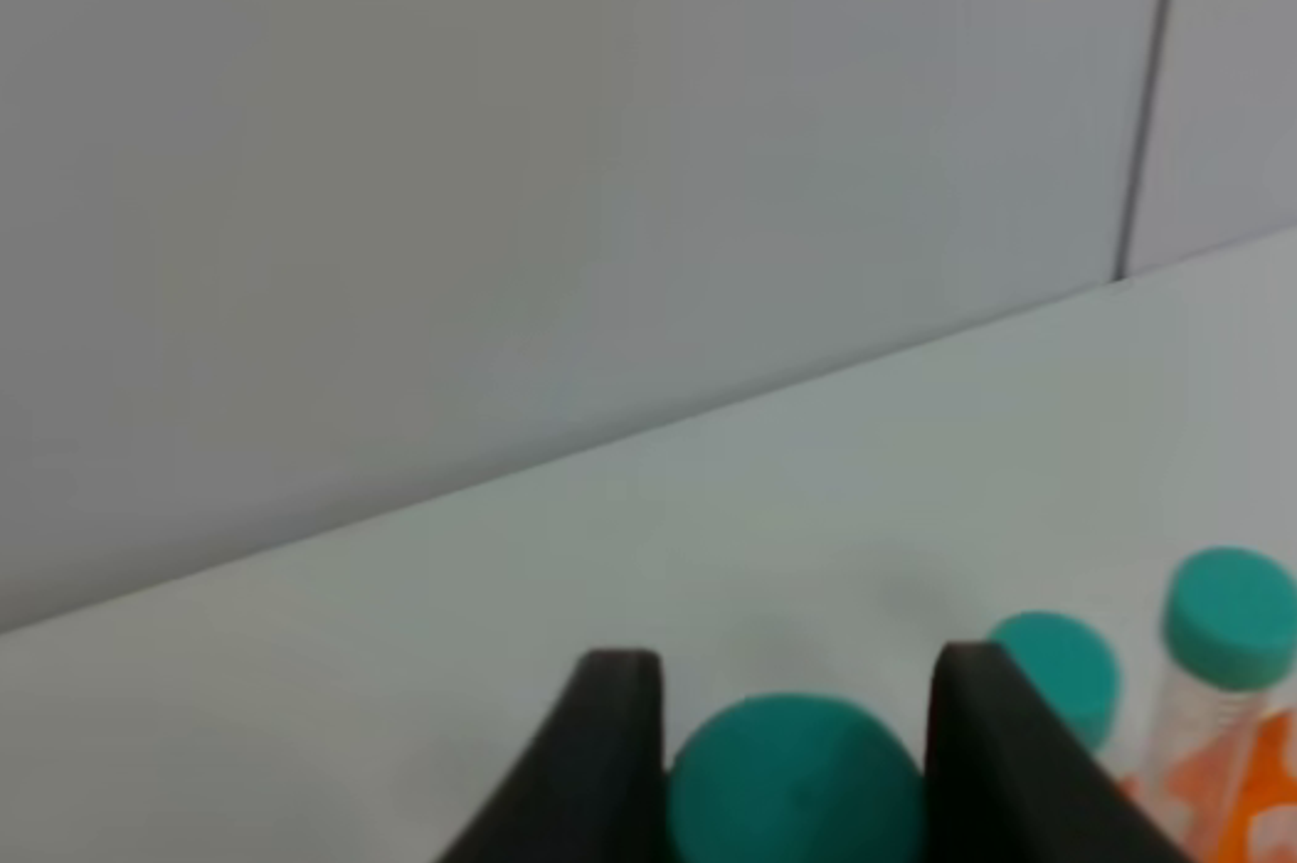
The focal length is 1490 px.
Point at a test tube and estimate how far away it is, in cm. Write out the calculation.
Pixel: (797, 822)
Endpoints: (669, 833), (923, 833)
Apparent span = 923 - 669 = 254 px
Actual span: about 1.8 cm
Depth = focal length * actual span / apparent span = 1490 * 1.8 / 254 = 10.6 cm
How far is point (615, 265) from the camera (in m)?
0.366
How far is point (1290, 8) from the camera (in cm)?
41.4
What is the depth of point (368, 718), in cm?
32.4
